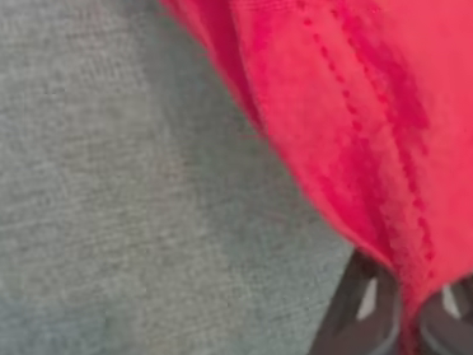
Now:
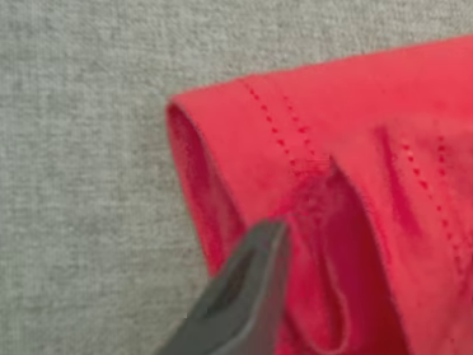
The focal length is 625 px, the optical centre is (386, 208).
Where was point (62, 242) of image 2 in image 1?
out of view
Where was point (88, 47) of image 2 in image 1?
out of view
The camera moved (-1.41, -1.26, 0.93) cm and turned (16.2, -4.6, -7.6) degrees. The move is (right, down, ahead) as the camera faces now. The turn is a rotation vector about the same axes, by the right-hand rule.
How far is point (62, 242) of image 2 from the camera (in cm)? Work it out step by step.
Match in image 1: out of view, so can't triangulate
Estimated depth ≈ 10.8 cm
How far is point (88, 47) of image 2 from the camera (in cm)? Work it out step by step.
Match in image 1: out of view, so can't triangulate
Estimated depth ≈ 11.7 cm
